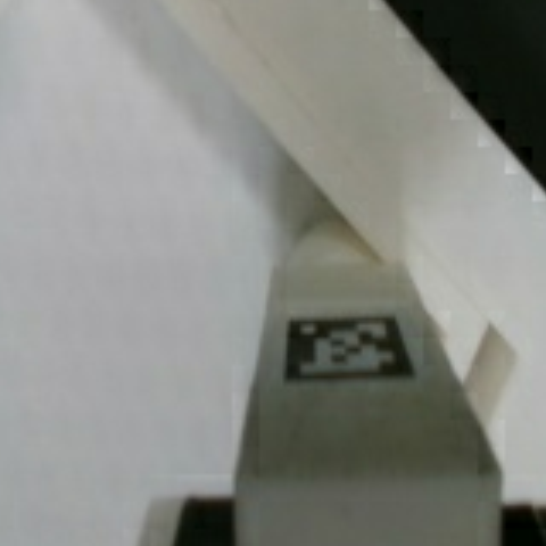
**Question:** Find out if the spot at pixel (308, 247) is farther than 0.08 m from the camera
**Answer:** yes

**Question:** Quick one: the spot at pixel (66, 302) nearer the lens than the spot at pixel (404, 185)?
**Answer:** no

**Question:** Where along the depth axis is the spot at pixel (175, 117), counting from the camera? Roughly is fine.
**Answer:** about 0.15 m

